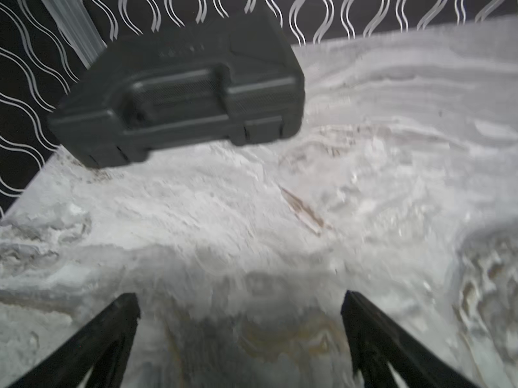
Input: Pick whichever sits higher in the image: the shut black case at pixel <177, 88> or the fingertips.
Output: the shut black case at pixel <177, 88>
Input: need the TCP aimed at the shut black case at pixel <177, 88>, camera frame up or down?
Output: up
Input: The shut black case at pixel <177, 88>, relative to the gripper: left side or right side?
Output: left
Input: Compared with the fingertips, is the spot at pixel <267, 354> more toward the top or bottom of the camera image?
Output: bottom
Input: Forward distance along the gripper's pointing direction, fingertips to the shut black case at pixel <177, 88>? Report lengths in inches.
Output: 6.5 inches
